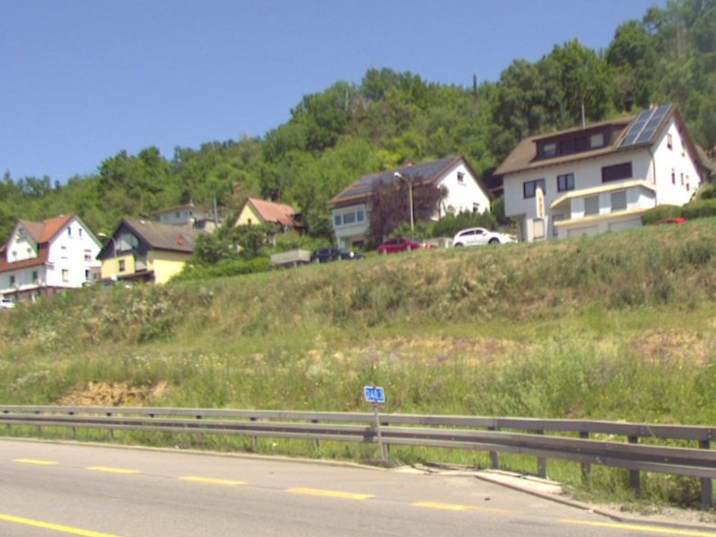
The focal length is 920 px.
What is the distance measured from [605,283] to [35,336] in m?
42.3

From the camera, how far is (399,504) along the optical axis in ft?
37.0

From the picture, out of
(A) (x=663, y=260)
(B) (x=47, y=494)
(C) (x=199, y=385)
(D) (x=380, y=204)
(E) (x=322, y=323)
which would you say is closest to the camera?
(B) (x=47, y=494)

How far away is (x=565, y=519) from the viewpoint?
375 inches

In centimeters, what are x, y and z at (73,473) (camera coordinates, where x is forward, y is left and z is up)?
(1659, 507, -357)

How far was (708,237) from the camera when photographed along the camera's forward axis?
1734 inches

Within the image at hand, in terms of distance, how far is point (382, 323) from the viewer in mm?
49171

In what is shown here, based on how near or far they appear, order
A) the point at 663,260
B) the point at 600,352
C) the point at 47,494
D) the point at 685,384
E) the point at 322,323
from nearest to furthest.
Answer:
the point at 47,494 → the point at 685,384 → the point at 600,352 → the point at 663,260 → the point at 322,323

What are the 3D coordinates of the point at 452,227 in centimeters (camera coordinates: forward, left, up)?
(7203, -741, 305)

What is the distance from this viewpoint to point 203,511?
36.0ft

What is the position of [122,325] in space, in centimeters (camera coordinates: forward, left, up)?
(6381, 1582, -387)

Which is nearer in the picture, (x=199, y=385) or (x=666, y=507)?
(x=666, y=507)

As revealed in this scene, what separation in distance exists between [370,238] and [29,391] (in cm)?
4299

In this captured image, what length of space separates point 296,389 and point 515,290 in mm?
22202

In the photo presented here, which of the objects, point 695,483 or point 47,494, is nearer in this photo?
point 695,483

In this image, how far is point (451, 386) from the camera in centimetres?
2174

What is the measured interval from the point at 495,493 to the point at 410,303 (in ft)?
122

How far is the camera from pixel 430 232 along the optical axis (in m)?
73.4

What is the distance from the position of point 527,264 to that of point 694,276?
401 inches

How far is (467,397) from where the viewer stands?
21.2 metres

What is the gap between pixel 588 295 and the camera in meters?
43.8

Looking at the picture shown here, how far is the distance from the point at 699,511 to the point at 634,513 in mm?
702
